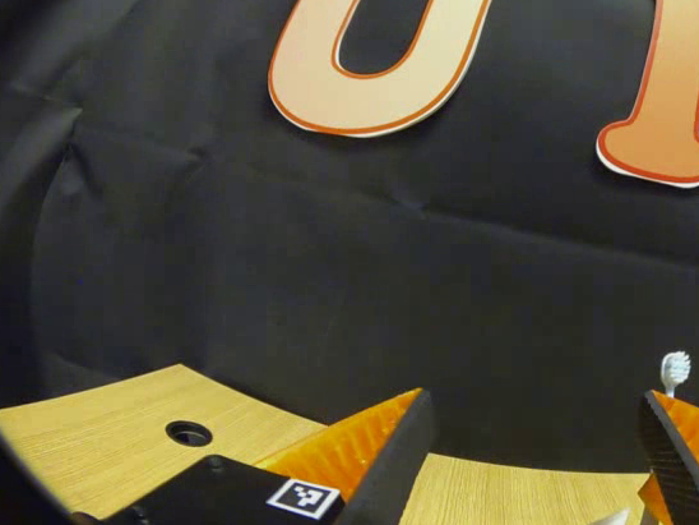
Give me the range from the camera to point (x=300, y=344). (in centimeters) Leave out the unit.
49.2

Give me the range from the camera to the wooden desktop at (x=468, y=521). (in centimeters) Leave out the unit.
32.7

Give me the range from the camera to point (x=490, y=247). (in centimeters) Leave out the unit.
36.8

